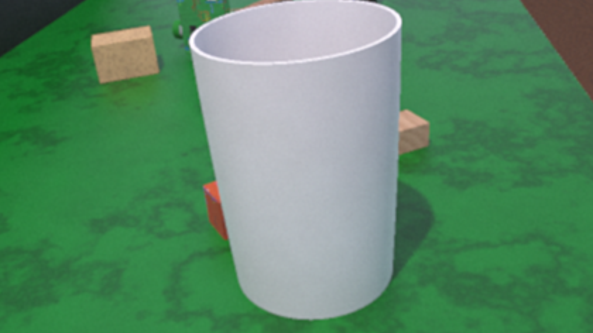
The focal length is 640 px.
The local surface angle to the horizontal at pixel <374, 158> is 88°.
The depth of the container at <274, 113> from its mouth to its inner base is 18.4 centimetres.
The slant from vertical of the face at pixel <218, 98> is 1°.
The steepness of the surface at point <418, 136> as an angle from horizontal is 90°.
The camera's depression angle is 28°.
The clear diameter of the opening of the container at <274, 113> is 12.7 centimetres.
